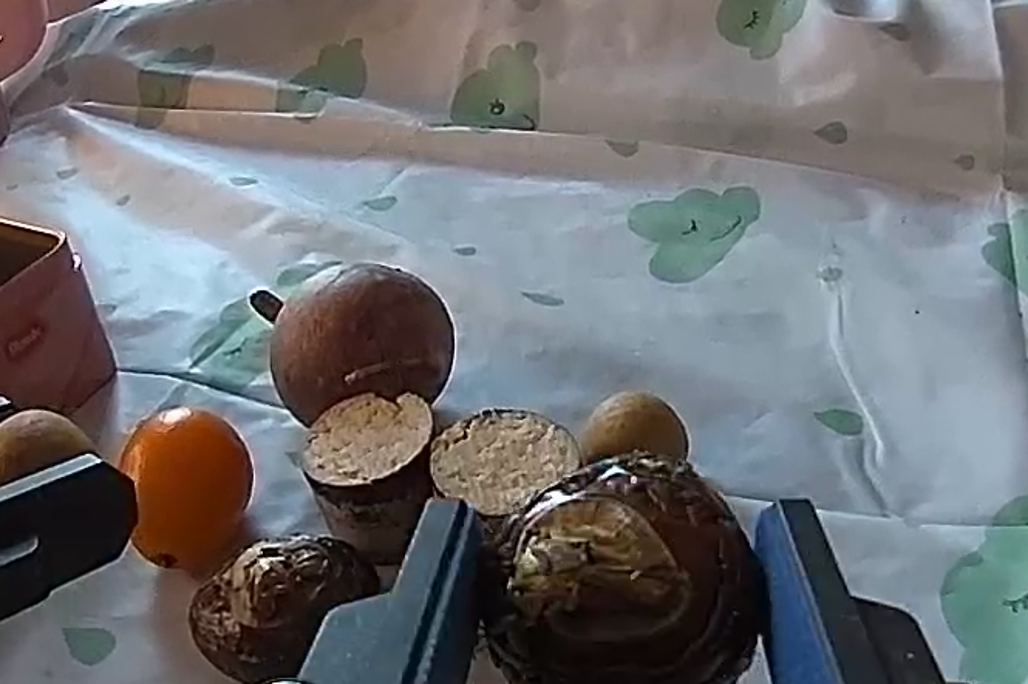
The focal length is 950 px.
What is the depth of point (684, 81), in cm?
39.7
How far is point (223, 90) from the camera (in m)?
0.441
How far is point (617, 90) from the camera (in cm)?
40.3
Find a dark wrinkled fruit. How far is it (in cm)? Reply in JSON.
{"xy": [620, 593], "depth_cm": 10.7}
